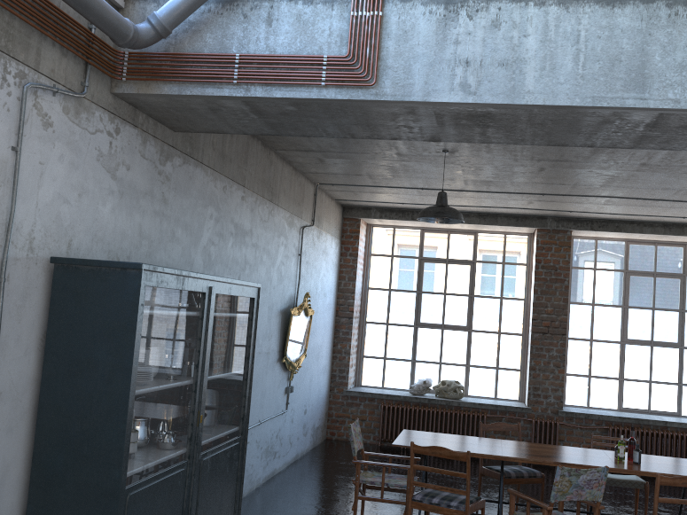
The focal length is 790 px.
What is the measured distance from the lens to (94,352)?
14.6ft

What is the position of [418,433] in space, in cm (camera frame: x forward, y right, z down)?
(833, 79, 186)

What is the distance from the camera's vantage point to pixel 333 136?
5.92 metres

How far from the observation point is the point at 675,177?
28.8 feet

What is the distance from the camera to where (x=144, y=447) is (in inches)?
187

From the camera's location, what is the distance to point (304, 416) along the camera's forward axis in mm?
11439

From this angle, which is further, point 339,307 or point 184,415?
point 339,307

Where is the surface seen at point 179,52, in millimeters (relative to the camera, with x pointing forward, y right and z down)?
(5067, -1062, -1326)

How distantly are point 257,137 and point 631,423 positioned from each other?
25.3ft

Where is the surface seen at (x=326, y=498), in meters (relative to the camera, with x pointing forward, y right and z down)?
(8.95, -0.19, 2.72)

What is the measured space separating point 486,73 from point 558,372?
28.6 feet

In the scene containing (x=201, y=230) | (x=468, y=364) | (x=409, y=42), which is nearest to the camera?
(x=409, y=42)

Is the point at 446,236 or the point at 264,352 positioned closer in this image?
the point at 264,352

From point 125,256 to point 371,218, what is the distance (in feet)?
26.0

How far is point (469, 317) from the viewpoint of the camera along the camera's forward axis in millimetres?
13608

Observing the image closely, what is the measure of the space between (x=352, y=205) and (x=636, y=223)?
4571mm

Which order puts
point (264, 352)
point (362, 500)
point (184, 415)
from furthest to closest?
point (264, 352) > point (362, 500) > point (184, 415)

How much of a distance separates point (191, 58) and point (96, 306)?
1716mm

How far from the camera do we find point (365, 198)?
1231 centimetres

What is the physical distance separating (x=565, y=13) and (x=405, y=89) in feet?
3.45

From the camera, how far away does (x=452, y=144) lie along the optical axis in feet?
26.3

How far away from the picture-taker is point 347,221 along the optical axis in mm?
13344

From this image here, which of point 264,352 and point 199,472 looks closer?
point 199,472
